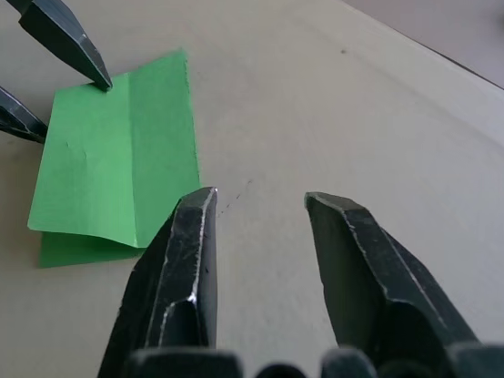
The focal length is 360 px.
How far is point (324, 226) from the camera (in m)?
0.086
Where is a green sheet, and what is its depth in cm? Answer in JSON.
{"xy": [119, 159], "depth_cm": 17.4}
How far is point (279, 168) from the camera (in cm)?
17.0
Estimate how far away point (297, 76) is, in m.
0.206
